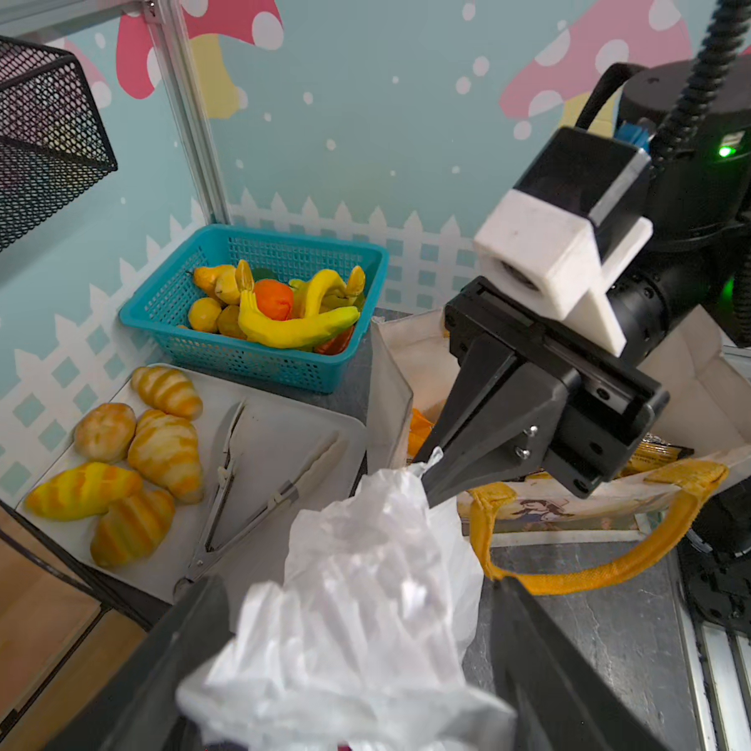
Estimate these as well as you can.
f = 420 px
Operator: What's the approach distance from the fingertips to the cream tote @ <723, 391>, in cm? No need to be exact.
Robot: 23
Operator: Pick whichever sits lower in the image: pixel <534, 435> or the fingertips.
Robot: the fingertips
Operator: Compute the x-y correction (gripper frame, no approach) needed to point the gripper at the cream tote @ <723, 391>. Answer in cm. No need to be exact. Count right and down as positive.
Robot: +31, +9
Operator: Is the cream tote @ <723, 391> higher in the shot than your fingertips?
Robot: yes
